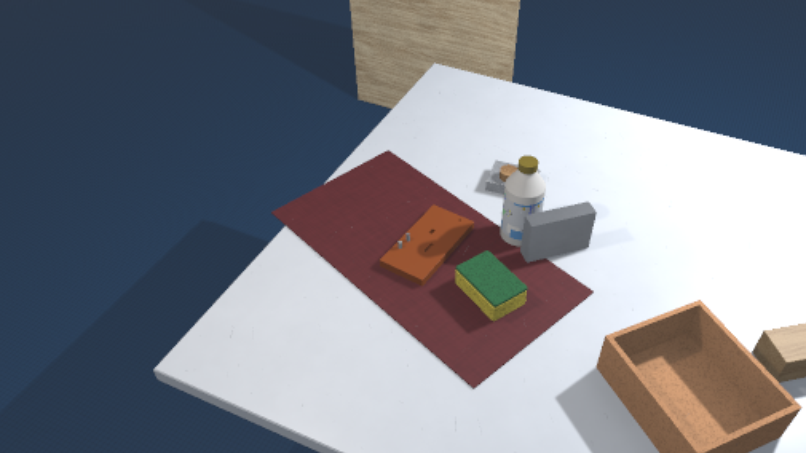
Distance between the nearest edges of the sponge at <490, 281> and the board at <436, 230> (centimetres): 3.9 cm
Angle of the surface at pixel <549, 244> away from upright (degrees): 0°
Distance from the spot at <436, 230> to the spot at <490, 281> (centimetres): 16.0 cm
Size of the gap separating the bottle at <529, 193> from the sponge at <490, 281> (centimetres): 6.7 cm
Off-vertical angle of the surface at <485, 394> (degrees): 90°
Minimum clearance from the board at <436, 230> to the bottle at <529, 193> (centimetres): 4.5 cm
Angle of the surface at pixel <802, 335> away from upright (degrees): 90°
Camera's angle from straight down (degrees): 47°
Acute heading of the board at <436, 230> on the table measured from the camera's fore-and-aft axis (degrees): 36°
